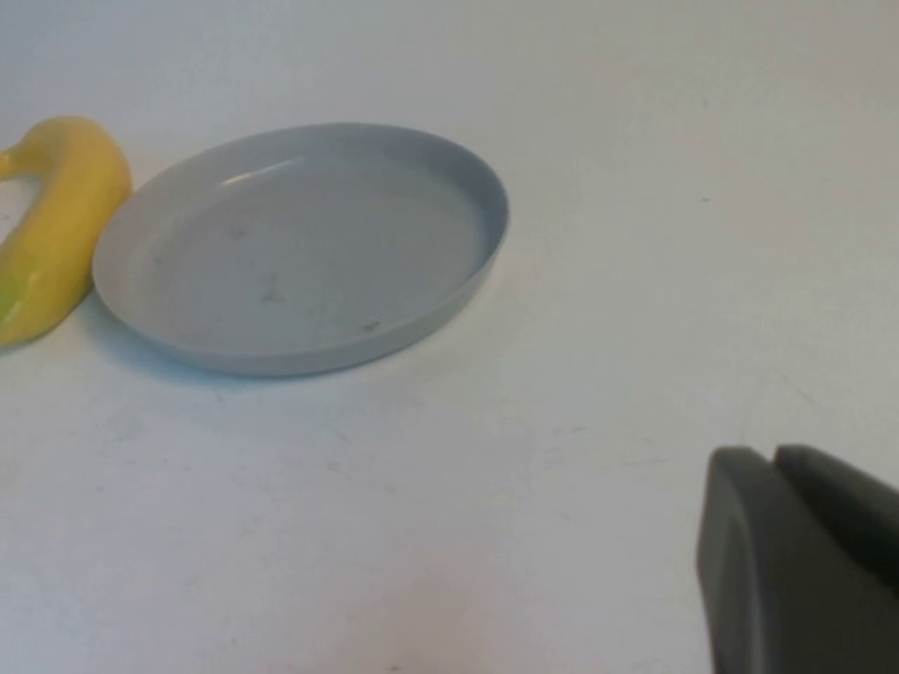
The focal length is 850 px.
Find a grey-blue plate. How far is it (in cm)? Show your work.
Location: (302, 253)
Opposite edges: (94, 281), (507, 222)
Apparent span = sqrt((507 - 94)^2 + (281 - 222)^2) = 417 px
Physical span: about 19.0 cm
Distance from the camera = focal length * physical span / apparent span = 850 * 19.0 / 417 = 38.7 cm
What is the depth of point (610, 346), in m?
0.349
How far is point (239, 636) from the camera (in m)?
0.265
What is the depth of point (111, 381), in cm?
36.2
